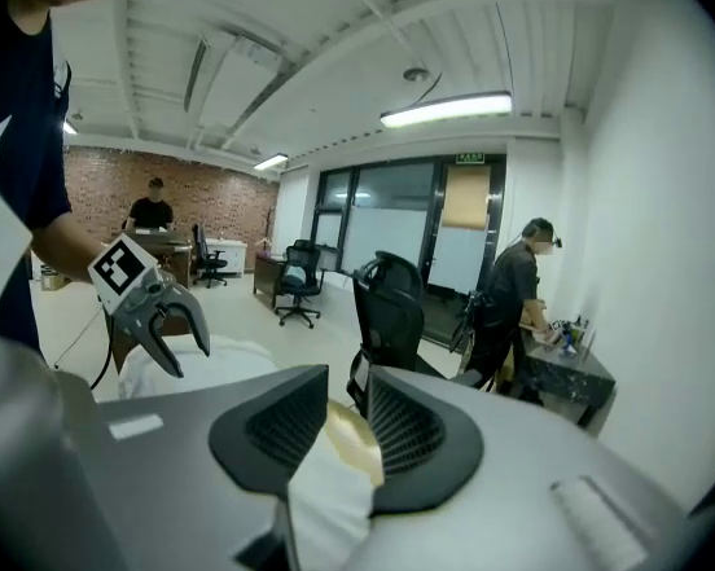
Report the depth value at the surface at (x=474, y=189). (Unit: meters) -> I'd estimate 2.163 meters.
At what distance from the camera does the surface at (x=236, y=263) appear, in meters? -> Around 3.884 meters.
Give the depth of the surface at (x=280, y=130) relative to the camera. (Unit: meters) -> Estimated at 2.519 meters.
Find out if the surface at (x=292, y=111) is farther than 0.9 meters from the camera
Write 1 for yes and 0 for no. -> 1
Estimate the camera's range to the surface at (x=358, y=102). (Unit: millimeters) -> It's 1813 millimeters away.
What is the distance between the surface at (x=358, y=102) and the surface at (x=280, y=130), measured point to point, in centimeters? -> It's about 151.1 centimeters.
